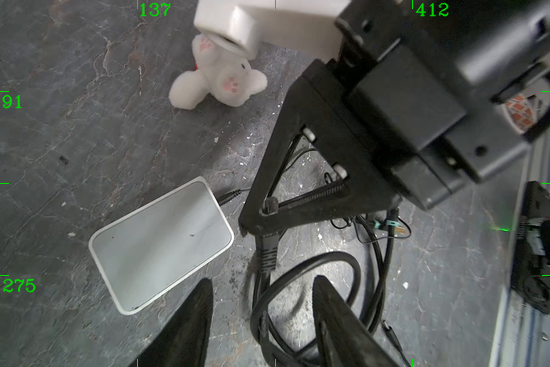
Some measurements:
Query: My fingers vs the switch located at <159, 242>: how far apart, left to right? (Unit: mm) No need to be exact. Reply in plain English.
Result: Something like 87 mm left.
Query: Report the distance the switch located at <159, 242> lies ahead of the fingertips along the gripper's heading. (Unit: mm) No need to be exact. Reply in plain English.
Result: 74 mm or so.
